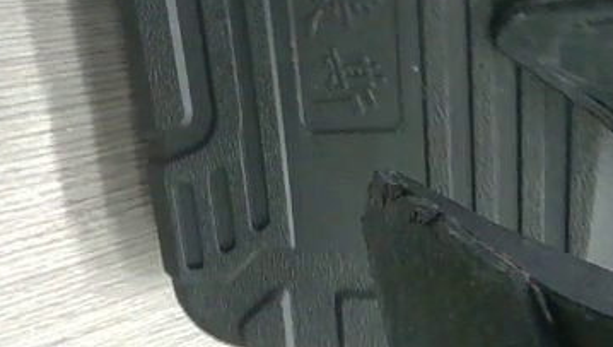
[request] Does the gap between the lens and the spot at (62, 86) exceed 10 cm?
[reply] Yep.
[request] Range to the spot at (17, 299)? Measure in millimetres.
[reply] Around 257 mm.
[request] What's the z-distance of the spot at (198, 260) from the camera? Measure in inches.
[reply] Around 9.5 in.
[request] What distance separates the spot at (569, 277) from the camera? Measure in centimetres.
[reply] Around 9.7 cm.
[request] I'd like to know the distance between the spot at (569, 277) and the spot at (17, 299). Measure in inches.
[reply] Around 8.3 in.
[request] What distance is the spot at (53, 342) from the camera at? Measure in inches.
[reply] Around 10.7 in.
